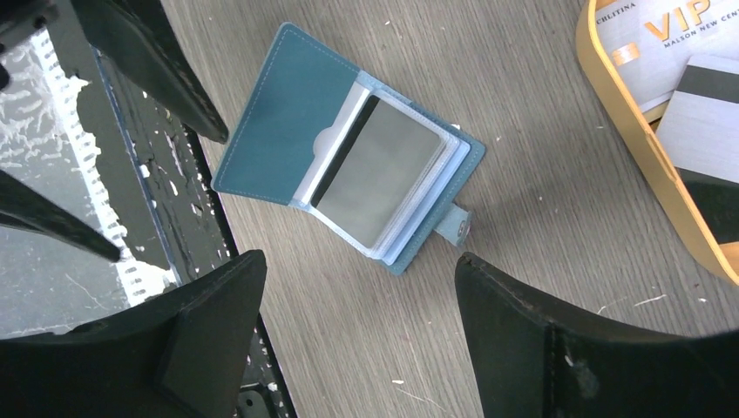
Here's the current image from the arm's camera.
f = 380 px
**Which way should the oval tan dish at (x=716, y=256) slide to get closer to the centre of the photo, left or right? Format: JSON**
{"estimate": "left"}

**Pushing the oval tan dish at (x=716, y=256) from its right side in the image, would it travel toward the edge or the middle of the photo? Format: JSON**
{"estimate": "the middle"}

